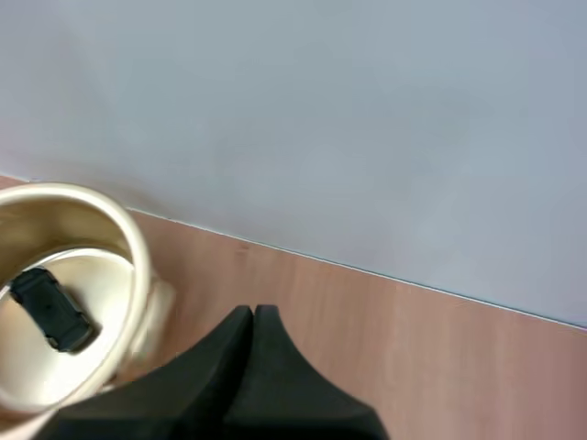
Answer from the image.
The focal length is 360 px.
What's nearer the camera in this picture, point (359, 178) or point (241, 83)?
Point (241, 83)
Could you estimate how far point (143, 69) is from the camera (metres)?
0.171 meters
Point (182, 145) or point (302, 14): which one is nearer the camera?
Point (302, 14)
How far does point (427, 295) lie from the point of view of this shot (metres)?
0.287 meters
